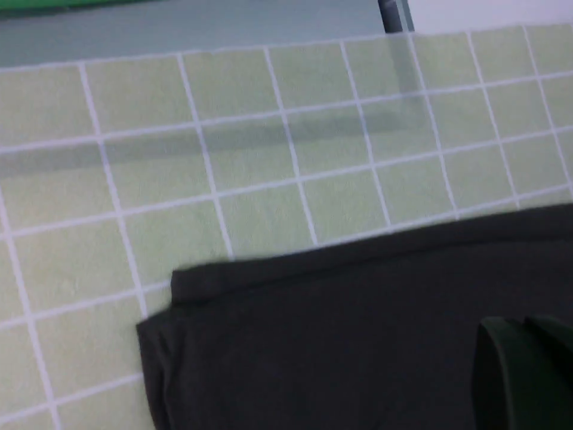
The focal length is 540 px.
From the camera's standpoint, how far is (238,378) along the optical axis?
26.1 centimetres

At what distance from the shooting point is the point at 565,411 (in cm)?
8.4

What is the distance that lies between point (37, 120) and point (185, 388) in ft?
0.459

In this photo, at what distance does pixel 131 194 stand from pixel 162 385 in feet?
0.296

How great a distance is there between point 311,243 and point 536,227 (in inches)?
5.99

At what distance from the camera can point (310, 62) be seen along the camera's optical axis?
11.82 inches

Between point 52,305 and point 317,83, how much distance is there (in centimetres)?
17.4

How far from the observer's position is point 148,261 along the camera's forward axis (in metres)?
0.259

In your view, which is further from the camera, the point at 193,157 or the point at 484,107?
the point at 484,107

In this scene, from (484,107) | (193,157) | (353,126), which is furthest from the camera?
(484,107)

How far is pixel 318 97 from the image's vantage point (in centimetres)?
29.9

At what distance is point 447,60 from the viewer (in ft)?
1.098

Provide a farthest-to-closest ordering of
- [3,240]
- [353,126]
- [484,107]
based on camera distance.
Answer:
[484,107], [353,126], [3,240]

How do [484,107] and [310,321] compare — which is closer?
[310,321]

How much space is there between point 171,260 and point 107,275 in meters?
0.029

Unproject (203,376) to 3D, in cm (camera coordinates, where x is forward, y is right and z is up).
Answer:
(25.6, -3.9, -7.6)

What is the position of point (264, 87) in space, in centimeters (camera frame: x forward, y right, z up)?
(28.7, -1.1, 6.7)

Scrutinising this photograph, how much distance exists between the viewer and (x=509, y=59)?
354mm

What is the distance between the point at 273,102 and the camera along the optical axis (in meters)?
0.287

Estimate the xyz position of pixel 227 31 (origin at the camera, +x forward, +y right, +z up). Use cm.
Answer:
(28.4, -3.1, 9.5)

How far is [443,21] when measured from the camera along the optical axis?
34.1 centimetres

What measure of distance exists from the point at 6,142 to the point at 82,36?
0.062 meters

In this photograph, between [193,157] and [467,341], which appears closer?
[193,157]
